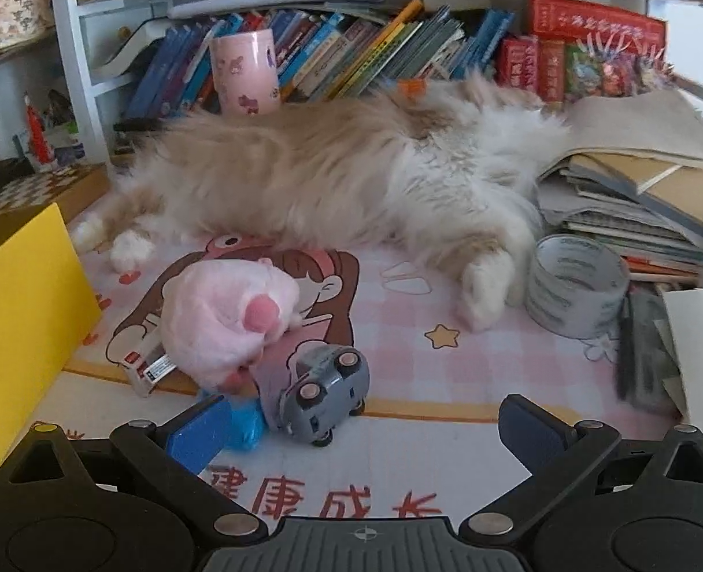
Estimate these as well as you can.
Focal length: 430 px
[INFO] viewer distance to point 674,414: 22 cm
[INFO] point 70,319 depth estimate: 31 cm
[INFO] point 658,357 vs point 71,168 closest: point 658,357
